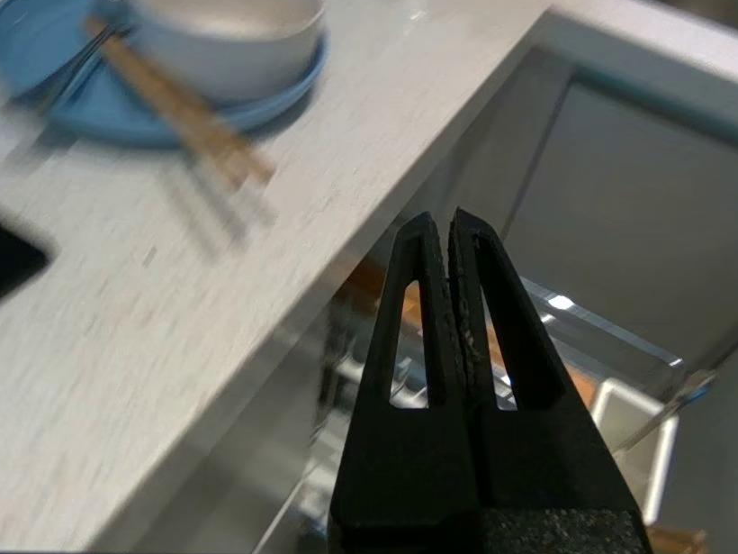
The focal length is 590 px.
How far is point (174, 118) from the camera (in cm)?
30.2
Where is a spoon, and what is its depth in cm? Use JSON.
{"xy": [39, 96], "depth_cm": 32.0}
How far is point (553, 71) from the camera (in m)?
0.61
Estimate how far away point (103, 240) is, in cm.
28.1
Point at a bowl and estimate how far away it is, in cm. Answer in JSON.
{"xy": [227, 9], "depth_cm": 39.7}
